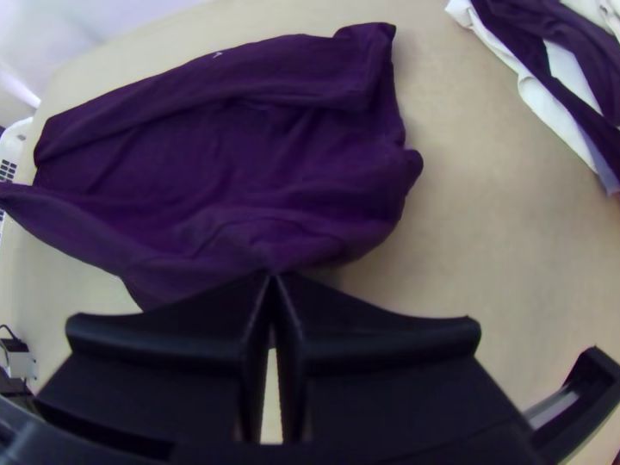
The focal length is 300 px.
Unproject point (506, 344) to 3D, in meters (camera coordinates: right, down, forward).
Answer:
(0.161, 0.095, 0.189)

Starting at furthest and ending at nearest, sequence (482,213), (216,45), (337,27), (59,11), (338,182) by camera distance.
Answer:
(59,11), (216,45), (337,27), (482,213), (338,182)

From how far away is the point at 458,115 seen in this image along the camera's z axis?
22.5cm

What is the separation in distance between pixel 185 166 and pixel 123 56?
34.1 centimetres

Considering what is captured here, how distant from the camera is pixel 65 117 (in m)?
0.37

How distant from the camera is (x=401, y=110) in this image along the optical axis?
0.24 meters

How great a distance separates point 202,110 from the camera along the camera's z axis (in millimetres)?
258

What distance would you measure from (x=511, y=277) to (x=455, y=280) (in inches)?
2.02

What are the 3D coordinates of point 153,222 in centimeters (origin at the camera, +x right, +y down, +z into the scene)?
(-14.1, -0.6, 24.2)

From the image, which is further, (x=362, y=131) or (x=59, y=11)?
(x=59, y=11)

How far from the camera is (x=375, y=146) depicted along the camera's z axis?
215 millimetres

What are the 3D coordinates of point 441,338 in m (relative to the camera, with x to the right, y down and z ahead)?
(0.023, 0.019, 0.045)

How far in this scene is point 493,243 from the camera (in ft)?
0.67

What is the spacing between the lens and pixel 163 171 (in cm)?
26.2

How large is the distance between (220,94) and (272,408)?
0.926ft

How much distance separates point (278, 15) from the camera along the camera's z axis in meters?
0.29

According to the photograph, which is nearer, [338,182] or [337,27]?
[338,182]

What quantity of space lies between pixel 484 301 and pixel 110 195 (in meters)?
0.39

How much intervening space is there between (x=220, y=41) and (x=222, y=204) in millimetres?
239

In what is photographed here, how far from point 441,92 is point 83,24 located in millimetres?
792

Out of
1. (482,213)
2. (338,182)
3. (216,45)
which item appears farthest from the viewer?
(216,45)

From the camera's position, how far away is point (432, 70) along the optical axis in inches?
9.30

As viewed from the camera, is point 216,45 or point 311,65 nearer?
point 311,65
